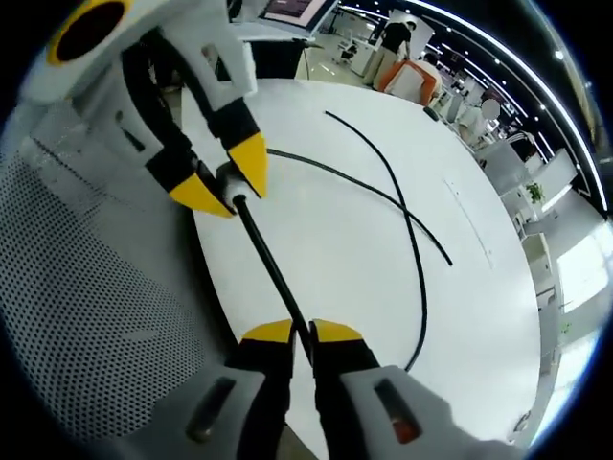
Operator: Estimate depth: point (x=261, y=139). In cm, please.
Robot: The range from the camera to point (x=261, y=139) is 10 cm.
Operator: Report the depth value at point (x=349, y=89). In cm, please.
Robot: Relative to the camera, point (x=349, y=89) sits at a depth of 54 cm.
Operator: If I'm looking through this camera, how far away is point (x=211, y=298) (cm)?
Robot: From where the picture was taken, point (x=211, y=298) is about 19 cm away.
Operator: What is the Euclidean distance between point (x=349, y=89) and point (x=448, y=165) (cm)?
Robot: Between point (x=349, y=89) and point (x=448, y=165), the distance is 41 cm.
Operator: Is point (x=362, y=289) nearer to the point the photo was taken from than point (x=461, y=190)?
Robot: Yes
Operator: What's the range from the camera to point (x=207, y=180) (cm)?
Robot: Looking through the camera, point (x=207, y=180) is about 11 cm away.
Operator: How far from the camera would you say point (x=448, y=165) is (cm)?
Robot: The photo places point (x=448, y=165) at a depth of 51 cm.
